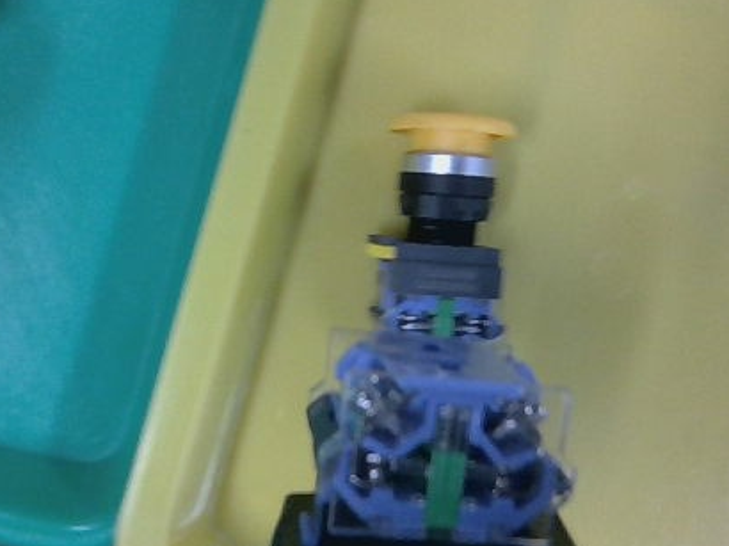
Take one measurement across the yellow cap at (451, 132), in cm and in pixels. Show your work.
True span ≈ 3.7 cm
Opposite edges: (391, 130), (514, 136)
Apparent span = sqrt((514 - 391)^2 + (136 - 130)^2) = 123 px
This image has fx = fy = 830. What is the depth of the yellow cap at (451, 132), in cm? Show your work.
Depth = focal length * true span / apparent span = 830 * 3.7 / 123 = 25.0 cm
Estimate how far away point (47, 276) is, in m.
0.251
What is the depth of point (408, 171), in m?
0.242
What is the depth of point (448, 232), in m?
0.240
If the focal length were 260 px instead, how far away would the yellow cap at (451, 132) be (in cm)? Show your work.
Depth = focal length * true span / apparent span = 260 * 3.7 / 123 = 7.8 cm
